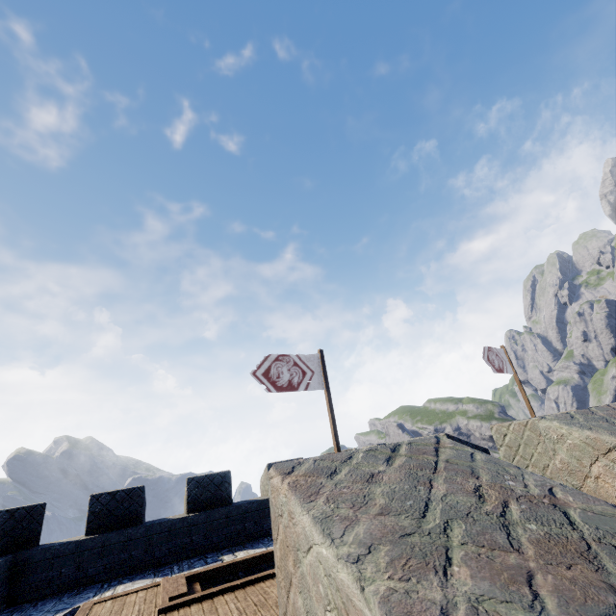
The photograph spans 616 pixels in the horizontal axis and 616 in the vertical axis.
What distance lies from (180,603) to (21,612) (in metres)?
4.20

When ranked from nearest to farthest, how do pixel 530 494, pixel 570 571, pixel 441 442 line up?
pixel 570 571, pixel 530 494, pixel 441 442

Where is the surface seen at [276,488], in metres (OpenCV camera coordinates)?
(-0.16, 0.94, 1.60)

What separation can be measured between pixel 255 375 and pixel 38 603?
720 centimetres

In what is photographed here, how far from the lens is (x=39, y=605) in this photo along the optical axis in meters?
6.77

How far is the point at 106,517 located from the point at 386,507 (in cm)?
1041

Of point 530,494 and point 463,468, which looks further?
point 463,468

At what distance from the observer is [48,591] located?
7293 mm

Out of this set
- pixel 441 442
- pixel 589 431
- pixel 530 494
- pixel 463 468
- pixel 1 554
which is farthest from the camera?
pixel 1 554

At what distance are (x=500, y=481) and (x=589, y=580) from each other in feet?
2.11

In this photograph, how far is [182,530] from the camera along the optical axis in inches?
342

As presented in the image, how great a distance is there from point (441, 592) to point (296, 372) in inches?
427

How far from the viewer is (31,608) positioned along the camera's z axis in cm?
668

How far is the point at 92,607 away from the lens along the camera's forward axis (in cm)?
614

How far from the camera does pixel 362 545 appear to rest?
112cm

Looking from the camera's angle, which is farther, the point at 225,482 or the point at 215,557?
the point at 225,482

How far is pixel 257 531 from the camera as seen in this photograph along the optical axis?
9344 millimetres

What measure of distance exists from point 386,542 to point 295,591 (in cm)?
52

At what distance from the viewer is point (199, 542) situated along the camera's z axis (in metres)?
8.73

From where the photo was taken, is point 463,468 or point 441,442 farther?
point 441,442

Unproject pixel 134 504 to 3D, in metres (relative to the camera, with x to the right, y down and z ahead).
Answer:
(-4.95, 5.61, 8.77)

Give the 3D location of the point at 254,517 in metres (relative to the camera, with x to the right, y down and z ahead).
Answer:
(-1.64, 6.44, 9.47)

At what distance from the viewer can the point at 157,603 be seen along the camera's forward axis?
575 centimetres
